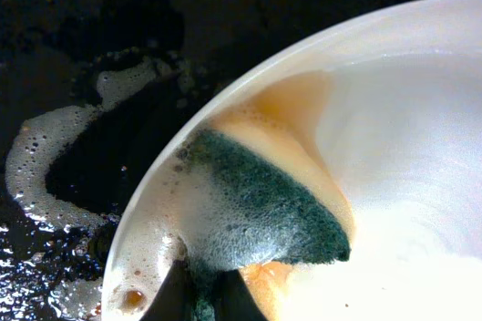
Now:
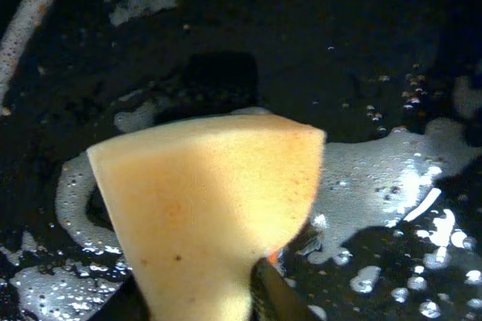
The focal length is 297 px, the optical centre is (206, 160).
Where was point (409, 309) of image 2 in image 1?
on the gripper
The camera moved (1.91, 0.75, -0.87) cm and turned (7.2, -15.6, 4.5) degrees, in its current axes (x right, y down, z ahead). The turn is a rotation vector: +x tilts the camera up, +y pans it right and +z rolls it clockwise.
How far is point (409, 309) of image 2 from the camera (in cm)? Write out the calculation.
Same point in image 1: it moves with the camera, so can't triangulate
Depth by eye: about 6.2 cm
